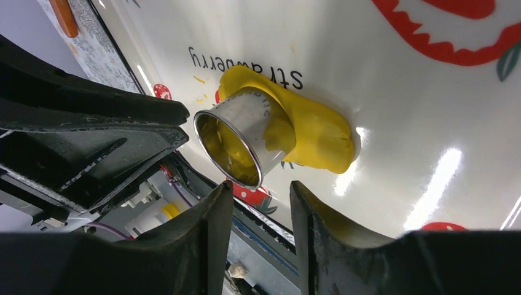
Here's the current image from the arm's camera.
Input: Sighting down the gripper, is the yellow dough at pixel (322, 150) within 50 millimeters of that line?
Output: Yes
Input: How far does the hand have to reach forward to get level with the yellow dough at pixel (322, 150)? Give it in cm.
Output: 1.7 centimeters
